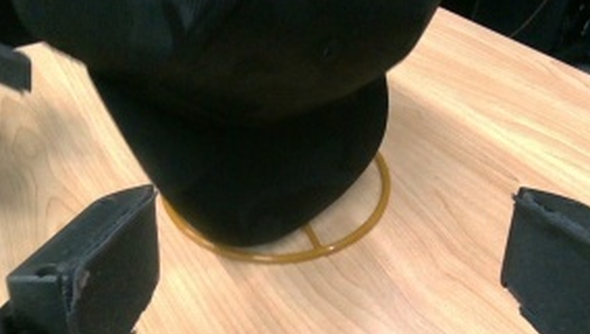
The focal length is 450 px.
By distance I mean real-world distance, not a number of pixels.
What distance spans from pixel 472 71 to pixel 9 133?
0.414 metres

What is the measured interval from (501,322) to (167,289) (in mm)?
183

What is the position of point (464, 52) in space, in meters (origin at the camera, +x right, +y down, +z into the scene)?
(0.174, -0.117, 0.475)

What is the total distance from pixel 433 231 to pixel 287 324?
4.48 inches

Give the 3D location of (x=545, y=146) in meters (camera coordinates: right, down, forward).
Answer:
(0.195, -0.016, 0.357)

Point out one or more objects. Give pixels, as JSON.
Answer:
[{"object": "gold ring", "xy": [345, 233]}, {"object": "cap", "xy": [252, 69]}]

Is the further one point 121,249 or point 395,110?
point 395,110

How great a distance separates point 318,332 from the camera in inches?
9.07

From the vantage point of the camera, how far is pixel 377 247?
0.275 meters

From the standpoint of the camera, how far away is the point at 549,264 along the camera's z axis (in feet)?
0.270

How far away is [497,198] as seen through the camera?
311 millimetres

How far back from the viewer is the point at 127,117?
0.203 meters

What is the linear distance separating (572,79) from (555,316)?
42.9 centimetres

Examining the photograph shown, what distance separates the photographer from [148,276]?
0.091 meters

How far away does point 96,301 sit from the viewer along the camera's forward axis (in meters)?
0.069

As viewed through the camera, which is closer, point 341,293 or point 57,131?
point 341,293

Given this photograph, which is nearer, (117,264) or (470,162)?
(117,264)

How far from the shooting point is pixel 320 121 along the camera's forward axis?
263mm
